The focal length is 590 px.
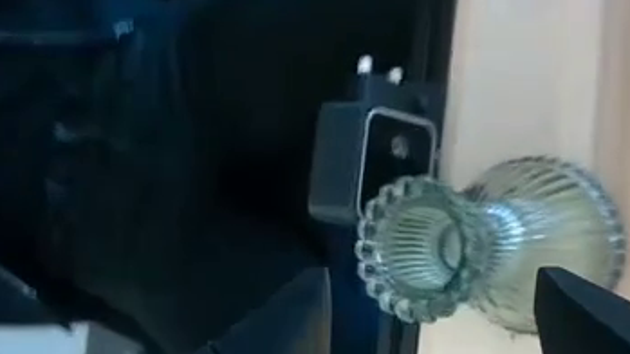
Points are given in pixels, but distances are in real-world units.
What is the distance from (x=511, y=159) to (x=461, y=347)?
8.1 cm

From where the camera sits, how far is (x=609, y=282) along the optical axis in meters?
0.20

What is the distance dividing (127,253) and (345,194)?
0.46 m

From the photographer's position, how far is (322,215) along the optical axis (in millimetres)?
223

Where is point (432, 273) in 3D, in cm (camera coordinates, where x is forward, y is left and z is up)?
(15.5, -3.2, -2.6)

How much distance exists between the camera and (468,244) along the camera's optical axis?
6.03 inches

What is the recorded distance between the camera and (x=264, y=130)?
1.846ft

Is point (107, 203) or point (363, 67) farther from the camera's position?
point (107, 203)

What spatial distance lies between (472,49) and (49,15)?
1.726 feet

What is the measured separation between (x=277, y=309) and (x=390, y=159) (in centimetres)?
14.4

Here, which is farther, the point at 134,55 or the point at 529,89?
the point at 134,55

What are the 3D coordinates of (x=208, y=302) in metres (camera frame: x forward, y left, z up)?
(0.589, 0.102, -0.123)

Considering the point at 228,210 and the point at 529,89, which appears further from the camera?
the point at 228,210

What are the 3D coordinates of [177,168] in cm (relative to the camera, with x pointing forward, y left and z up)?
(59.9, 13.2, 0.7)

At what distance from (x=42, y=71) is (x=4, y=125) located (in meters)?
0.07

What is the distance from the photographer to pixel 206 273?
23.19 inches

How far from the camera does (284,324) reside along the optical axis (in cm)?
8.1

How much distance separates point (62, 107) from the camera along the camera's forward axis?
62.4 cm

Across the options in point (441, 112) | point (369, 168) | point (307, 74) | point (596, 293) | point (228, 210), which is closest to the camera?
point (596, 293)

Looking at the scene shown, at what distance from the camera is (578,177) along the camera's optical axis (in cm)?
20.8

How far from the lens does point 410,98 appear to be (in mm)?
239

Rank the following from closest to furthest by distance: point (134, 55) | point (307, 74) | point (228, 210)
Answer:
point (307, 74) → point (228, 210) → point (134, 55)
